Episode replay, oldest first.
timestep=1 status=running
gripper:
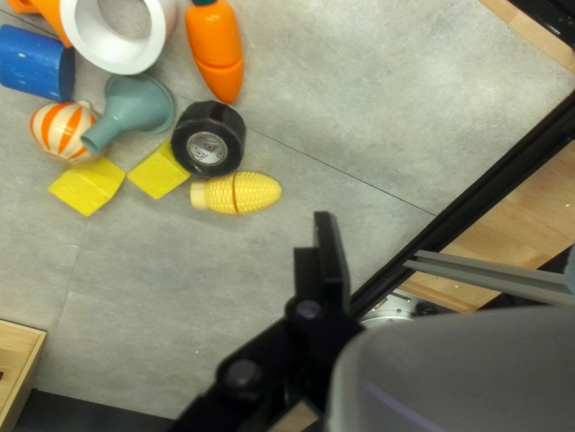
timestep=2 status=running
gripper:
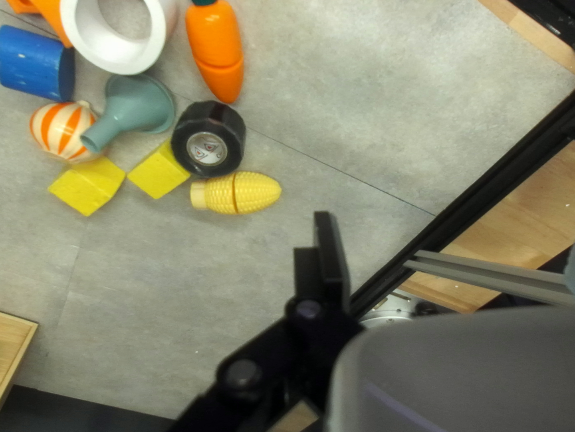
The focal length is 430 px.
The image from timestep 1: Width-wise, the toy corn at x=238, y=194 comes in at 3.7 cm.
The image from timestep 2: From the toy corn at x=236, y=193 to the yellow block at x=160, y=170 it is 6.4 cm.
